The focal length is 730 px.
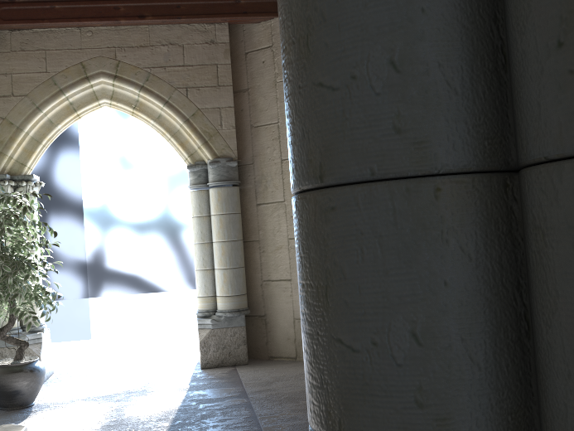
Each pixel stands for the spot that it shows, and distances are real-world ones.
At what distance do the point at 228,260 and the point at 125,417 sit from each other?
6.39ft

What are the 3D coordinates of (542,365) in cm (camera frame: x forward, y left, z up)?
(59, -20, -12)

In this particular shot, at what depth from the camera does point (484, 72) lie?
63cm

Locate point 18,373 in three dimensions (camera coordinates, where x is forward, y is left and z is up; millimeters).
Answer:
(4957, 1818, -1068)

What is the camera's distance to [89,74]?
6.15 metres

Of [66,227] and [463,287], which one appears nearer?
[463,287]

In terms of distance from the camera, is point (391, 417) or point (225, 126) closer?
point (391, 417)

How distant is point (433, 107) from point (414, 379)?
0.23 m

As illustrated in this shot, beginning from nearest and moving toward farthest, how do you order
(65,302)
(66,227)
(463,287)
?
1. (463,287)
2. (66,227)
3. (65,302)

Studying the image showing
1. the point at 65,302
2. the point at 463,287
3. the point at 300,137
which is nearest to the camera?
the point at 463,287

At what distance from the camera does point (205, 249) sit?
6.36m

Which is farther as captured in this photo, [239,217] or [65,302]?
[65,302]

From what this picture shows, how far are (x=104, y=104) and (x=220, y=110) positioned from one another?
3.34ft

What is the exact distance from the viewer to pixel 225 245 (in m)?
6.22

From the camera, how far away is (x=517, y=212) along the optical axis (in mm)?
637

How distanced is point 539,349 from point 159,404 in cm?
455

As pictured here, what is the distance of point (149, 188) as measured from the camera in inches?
316

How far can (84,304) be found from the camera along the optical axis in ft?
39.3

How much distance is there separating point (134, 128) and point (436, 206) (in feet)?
25.2

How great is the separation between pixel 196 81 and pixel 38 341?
8.36ft

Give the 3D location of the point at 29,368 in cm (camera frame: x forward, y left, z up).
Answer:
(501, 176, -105)

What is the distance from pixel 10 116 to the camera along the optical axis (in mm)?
6042

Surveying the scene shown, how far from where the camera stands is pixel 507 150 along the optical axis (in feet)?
2.09
